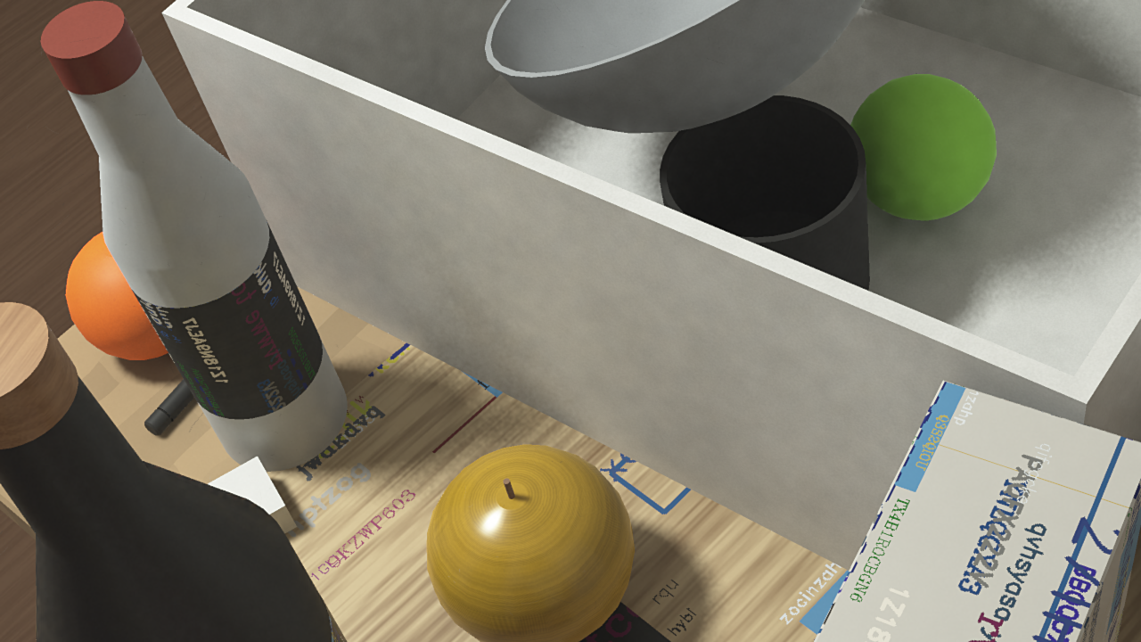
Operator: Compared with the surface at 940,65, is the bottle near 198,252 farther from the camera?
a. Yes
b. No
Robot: b
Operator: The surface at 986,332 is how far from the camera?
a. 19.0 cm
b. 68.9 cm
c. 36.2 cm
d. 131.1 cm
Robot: b
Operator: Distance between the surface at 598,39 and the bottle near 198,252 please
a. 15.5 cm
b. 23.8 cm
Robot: b
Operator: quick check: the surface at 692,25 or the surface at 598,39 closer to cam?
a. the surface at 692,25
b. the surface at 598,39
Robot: a
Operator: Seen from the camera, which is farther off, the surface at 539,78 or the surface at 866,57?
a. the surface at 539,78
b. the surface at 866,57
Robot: b
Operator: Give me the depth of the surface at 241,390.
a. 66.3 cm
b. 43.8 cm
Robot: a
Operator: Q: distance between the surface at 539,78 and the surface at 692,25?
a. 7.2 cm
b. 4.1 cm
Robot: a
